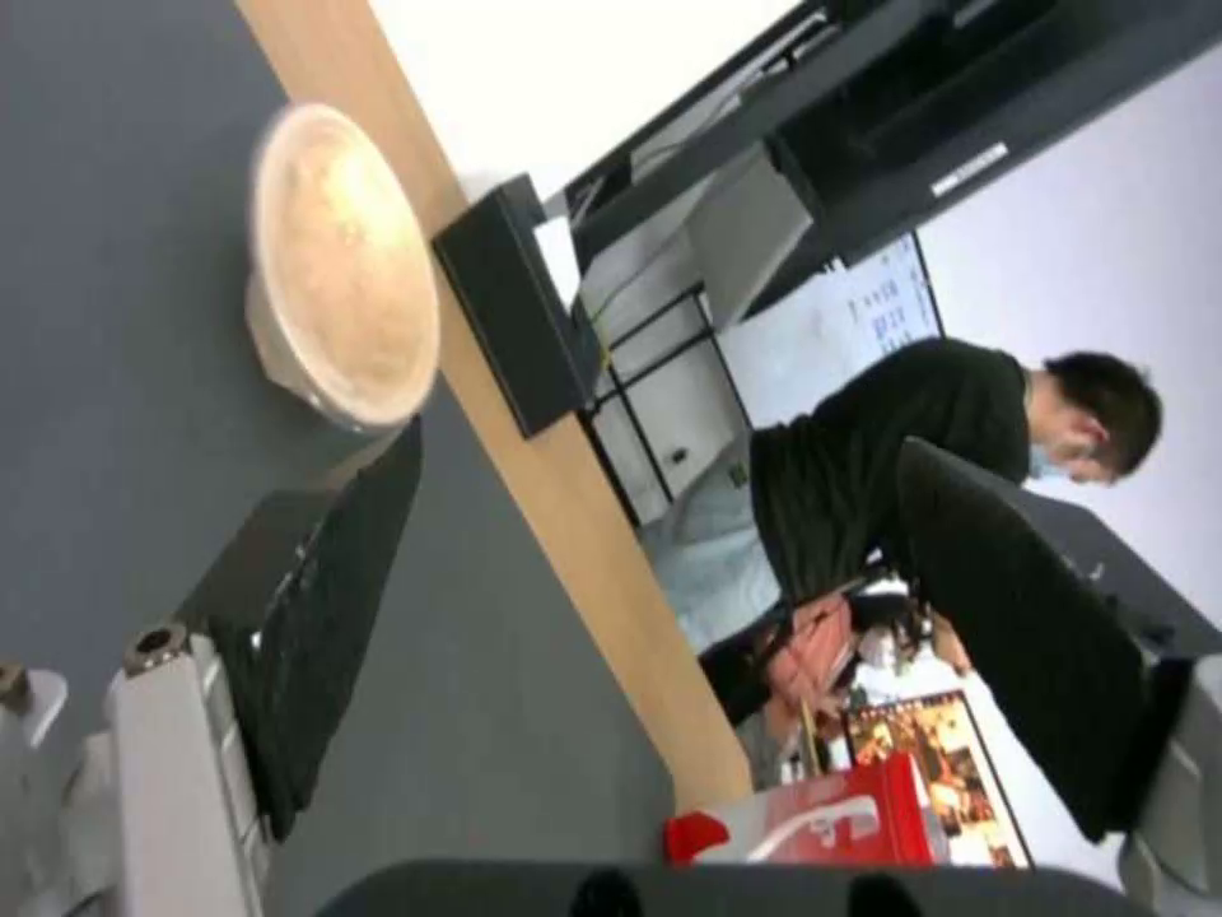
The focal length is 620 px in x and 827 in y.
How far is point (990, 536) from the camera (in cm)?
9.9
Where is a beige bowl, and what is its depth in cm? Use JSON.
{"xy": [341, 294], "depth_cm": 45.6}
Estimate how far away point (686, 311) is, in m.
2.974
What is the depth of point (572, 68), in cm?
74.1
